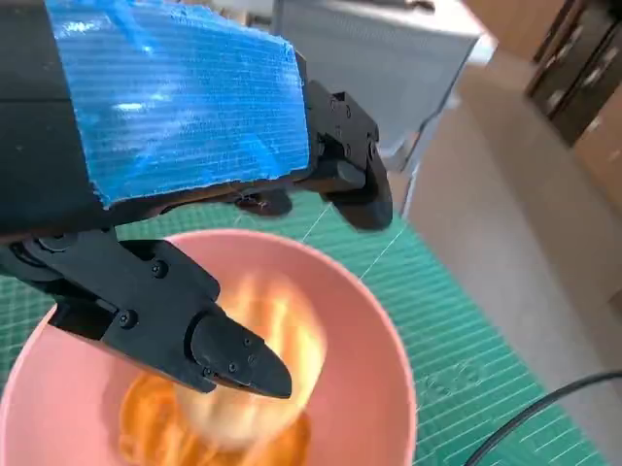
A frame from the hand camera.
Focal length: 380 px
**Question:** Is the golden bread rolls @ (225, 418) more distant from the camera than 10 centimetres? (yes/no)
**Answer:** yes

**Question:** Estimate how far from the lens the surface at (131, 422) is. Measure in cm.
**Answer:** 20.9 centimetres

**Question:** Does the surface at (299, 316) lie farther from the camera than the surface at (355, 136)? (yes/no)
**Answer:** yes

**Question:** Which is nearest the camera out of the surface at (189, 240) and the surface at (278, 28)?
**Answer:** the surface at (189, 240)

